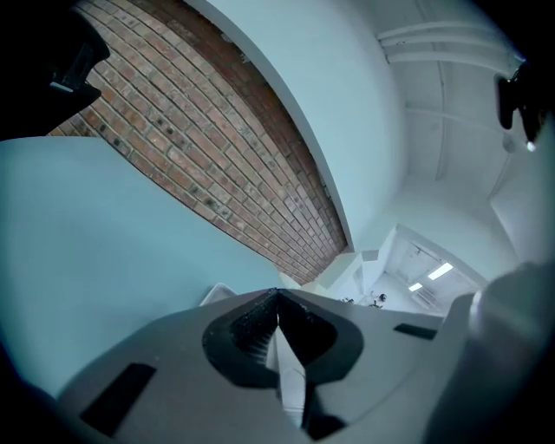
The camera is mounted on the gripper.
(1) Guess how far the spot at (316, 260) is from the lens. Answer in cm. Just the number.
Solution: 139.0
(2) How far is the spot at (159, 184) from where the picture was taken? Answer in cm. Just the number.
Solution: 45.4
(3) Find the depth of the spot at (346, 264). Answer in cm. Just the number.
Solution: 151.4
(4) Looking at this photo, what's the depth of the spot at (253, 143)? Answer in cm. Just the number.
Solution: 58.9
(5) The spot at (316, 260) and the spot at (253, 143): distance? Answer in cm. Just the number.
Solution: 127.2
